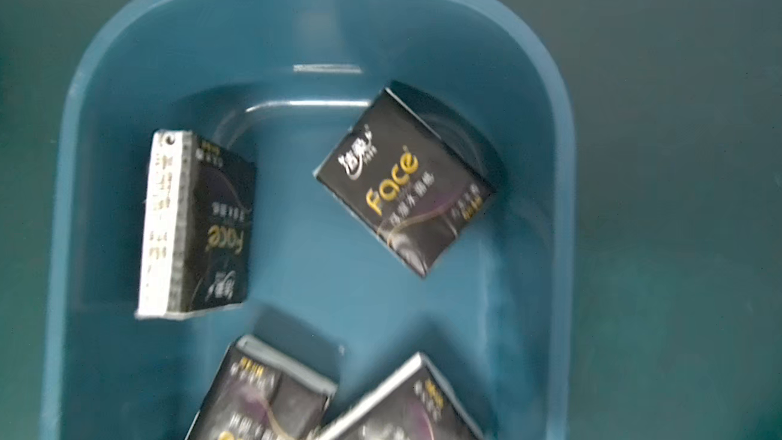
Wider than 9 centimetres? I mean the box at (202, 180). No
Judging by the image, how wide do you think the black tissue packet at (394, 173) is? 6.2 centimetres
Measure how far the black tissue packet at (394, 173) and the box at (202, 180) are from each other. 7.7 centimetres
